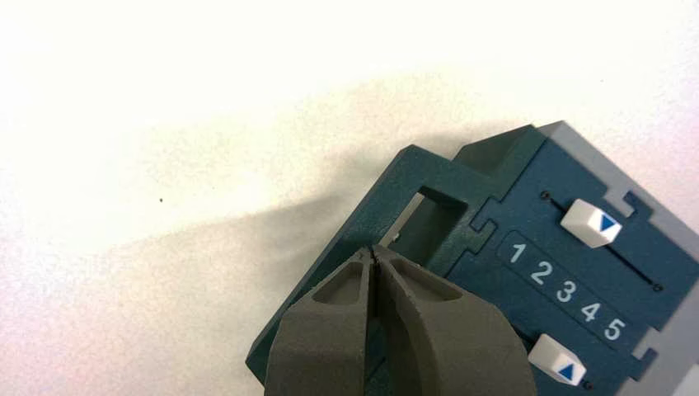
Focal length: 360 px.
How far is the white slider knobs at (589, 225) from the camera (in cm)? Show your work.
Real size ≈ 1.6 cm
Opposite edges: (580, 240), (601, 209)
Apparent size = √((601 - 580)² + (240 - 209)²) = 37 px
Distance = focal length × real size / apparent size = 360 × 1.6 / 37 = 15.6 cm
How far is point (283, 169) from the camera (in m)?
0.229
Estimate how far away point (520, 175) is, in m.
0.156
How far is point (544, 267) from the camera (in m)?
0.157
